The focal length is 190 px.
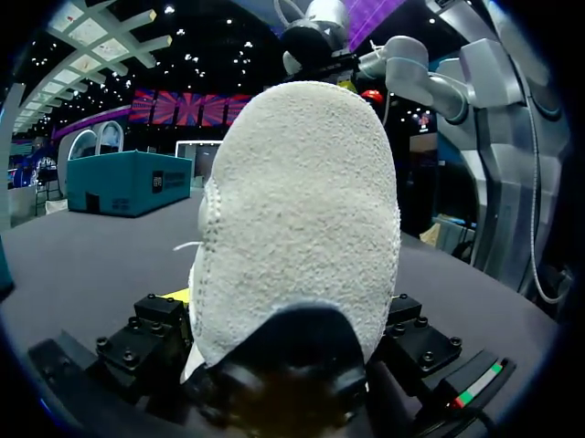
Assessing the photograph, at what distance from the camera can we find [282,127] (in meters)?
0.056

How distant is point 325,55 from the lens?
0.689ft

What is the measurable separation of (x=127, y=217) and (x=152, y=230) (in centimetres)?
12.8

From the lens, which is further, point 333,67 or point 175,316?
point 333,67

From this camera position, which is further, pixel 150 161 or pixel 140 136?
pixel 140 136

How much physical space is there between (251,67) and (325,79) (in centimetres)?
666.7

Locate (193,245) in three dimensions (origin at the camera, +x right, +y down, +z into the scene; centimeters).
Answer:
(-12.6, 3.7, 24.0)

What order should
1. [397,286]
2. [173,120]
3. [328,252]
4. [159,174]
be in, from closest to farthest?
[328,252]
[397,286]
[159,174]
[173,120]

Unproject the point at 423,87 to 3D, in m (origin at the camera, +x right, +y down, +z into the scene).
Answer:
(0.358, -0.343, 0.317)

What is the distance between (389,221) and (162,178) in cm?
53.1

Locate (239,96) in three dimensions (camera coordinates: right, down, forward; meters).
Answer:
(-1.545, -4.034, 5.337)

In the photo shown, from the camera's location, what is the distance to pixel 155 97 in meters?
3.997

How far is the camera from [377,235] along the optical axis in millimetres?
53

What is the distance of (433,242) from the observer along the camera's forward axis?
1.365 m

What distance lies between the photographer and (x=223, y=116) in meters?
5.349

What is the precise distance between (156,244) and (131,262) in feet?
0.207

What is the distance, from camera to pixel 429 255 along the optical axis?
10.70 inches

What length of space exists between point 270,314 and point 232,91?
22.486 feet

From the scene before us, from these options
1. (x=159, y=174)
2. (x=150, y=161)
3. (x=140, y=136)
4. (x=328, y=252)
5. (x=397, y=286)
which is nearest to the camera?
(x=328, y=252)

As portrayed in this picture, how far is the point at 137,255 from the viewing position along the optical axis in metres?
0.182

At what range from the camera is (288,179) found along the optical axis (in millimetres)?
54

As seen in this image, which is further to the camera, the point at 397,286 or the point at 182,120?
the point at 182,120

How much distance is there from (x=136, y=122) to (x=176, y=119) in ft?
4.355
